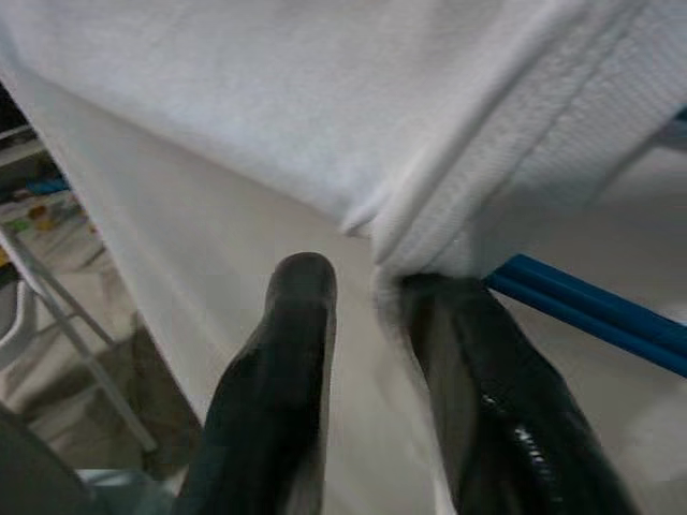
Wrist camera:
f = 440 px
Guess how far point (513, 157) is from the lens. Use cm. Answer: 6.9 centimeters
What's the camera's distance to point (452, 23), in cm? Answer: 7.4 centimeters
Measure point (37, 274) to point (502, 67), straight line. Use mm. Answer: 1072 millimeters
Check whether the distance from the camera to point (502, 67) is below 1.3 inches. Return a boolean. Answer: false
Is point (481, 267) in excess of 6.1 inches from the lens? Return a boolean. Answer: false
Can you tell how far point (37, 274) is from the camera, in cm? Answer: 89.8 centimeters
